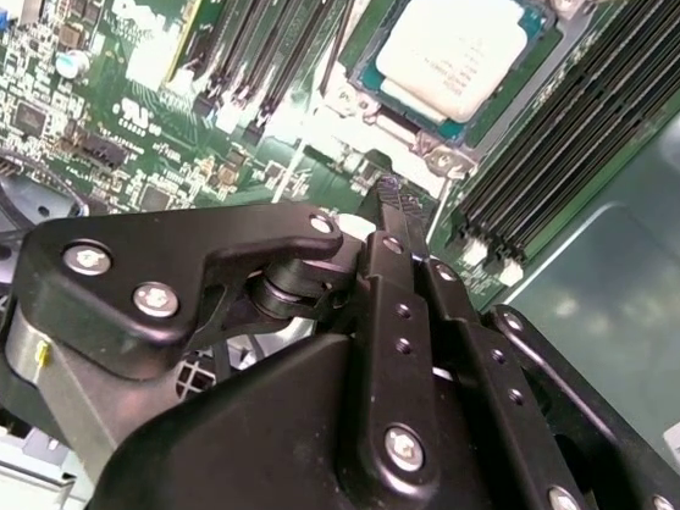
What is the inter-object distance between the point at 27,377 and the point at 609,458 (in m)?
0.102

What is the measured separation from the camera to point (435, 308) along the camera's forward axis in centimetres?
11.0

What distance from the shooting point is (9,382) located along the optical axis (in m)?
0.079

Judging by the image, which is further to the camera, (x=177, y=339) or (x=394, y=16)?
(x=394, y=16)

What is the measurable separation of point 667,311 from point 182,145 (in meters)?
0.191

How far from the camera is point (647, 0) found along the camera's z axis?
0.538ft

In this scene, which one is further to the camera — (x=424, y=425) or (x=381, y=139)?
(x=381, y=139)

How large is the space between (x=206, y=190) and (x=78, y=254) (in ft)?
0.491

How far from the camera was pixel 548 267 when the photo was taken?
218mm

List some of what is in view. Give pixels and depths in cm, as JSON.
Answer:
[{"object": "cpu", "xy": [457, 46], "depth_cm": 16.9}]

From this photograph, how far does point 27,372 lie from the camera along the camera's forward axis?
0.247 feet

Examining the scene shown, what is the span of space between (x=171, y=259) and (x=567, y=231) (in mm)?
185

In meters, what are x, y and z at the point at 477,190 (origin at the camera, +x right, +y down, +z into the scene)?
(0.059, -0.027, 0.205)

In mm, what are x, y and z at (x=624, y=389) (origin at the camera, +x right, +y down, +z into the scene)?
(92, 44, 154)

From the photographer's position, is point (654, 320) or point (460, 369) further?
point (654, 320)

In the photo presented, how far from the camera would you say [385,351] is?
80mm

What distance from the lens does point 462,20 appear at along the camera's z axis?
16.4 cm

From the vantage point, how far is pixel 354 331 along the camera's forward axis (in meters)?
0.097
